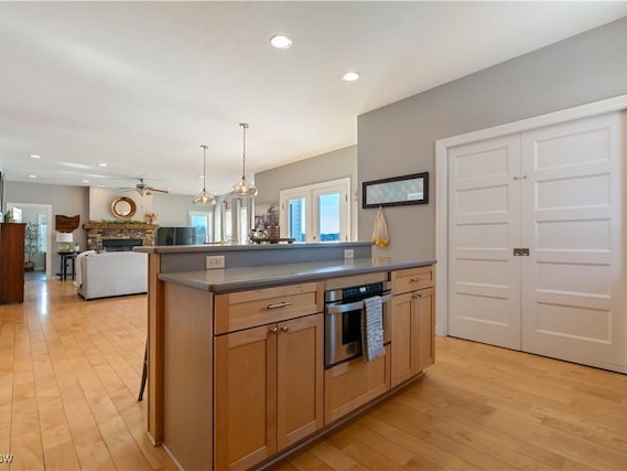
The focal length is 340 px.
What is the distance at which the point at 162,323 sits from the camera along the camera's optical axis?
1.71 meters

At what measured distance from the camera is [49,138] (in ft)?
16.2

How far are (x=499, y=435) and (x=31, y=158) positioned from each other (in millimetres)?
7941

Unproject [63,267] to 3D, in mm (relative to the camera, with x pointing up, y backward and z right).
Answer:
(-827, -8567, -6486)

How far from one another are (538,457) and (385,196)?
2.85m

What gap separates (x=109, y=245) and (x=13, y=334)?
20.5ft

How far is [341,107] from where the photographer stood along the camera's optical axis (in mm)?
4034

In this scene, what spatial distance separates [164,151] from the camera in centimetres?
585

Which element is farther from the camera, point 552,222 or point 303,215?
point 303,215

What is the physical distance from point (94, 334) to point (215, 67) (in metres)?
3.08

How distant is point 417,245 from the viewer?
3808 mm

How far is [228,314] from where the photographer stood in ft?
4.51

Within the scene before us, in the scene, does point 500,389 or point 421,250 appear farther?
point 421,250

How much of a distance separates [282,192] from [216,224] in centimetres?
555

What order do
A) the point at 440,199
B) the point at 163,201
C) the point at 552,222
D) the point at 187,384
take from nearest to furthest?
1. the point at 187,384
2. the point at 552,222
3. the point at 440,199
4. the point at 163,201

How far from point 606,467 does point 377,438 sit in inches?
41.5

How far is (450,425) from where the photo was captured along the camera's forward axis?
1970mm

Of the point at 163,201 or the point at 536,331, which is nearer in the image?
the point at 536,331

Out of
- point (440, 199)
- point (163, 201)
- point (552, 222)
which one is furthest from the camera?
point (163, 201)

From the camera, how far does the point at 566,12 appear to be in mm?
2461

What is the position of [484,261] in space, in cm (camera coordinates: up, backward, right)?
(-26, -335, 167)

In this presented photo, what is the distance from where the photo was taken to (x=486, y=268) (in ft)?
11.0

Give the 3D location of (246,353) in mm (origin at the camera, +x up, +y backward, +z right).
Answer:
(-502, -1432, -288)
